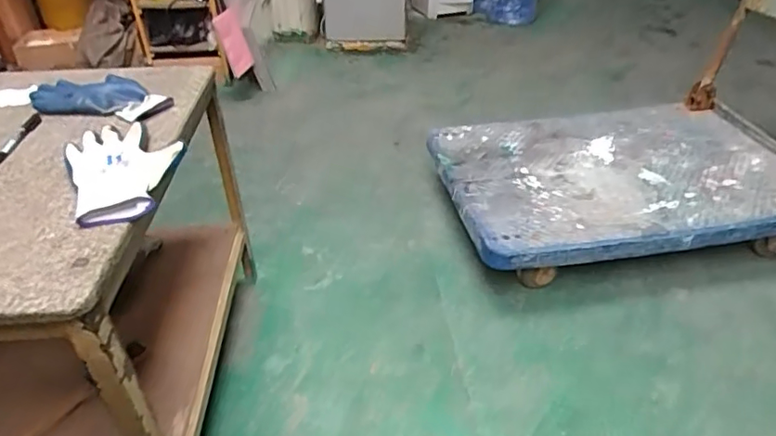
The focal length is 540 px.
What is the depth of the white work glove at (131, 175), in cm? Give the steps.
Endpoints: (64, 149), (184, 148)
Physical span ≈ 15.0 cm
Span in the image = √((184 - 64)² + (149 - 148)²) = 120 px
Depth = focal length × physical span / span in the image = 540 × 15.0 / 120 = 67.5 cm
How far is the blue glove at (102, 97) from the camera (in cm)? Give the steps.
Endpoints: (29, 94), (172, 105)
Physical span ≈ 22.4 cm
Span in the image = √((172 - 29)² + (105 - 94)²) = 143 px
Depth = focal length × physical span / span in the image = 540 × 22.4 / 143 = 84.6 cm
